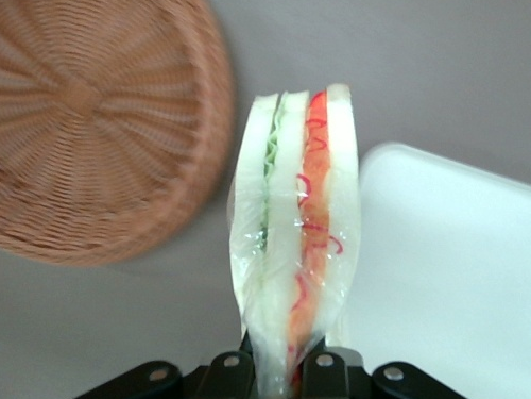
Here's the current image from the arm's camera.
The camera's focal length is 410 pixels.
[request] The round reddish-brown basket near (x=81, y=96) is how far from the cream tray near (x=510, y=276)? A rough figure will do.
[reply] I get 0.45 meters.
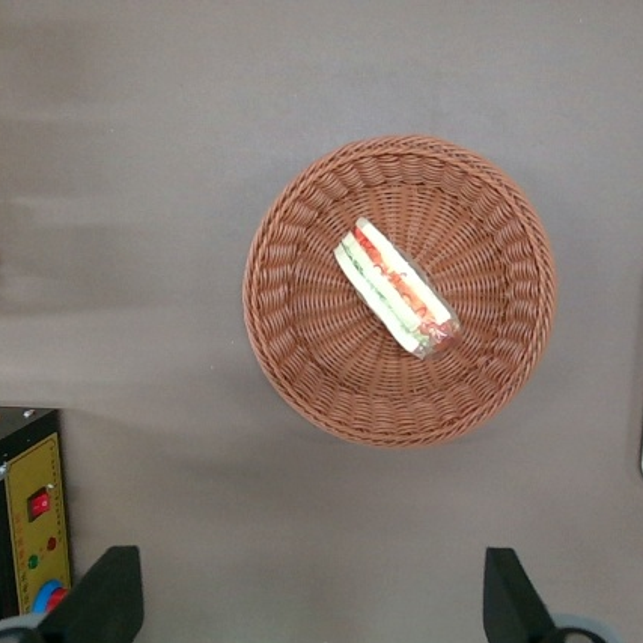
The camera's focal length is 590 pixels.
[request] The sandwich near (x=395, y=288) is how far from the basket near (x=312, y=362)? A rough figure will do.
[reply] I get 0.15 meters.
